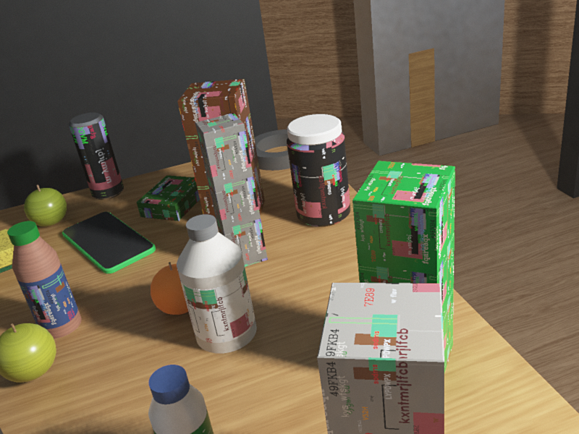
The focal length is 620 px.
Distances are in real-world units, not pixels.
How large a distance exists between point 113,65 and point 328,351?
3.104 feet

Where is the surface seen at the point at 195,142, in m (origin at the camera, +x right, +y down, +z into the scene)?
(-0.125, -0.099, 0.823)

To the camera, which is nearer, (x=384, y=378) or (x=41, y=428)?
(x=384, y=378)

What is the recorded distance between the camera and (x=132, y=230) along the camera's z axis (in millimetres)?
893

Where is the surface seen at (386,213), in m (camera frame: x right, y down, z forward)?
(0.077, -0.003, 0.489)

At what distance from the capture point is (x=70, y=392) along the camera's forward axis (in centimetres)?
63.6

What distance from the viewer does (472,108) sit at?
2738 mm

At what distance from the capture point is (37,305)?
690 millimetres

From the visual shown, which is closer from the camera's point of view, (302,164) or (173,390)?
(173,390)

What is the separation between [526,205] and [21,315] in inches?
73.44

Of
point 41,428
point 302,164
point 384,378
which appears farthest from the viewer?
point 302,164

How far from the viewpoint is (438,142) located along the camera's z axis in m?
2.742

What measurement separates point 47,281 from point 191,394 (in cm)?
27.5

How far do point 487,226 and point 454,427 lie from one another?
1674 millimetres

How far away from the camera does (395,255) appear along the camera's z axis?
1.661ft

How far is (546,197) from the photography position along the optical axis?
2234 millimetres

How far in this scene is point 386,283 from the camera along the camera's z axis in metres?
0.410

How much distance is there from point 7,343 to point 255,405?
0.263m

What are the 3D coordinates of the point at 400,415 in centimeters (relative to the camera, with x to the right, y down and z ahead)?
(6.7, 12.0, 37.3)

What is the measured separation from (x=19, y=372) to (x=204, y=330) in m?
0.190

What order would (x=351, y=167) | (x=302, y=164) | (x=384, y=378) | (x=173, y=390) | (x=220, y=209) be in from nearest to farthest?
(x=384, y=378) < (x=173, y=390) < (x=220, y=209) < (x=302, y=164) < (x=351, y=167)

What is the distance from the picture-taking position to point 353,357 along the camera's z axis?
356 mm

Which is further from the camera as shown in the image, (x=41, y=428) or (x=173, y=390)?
(x=41, y=428)
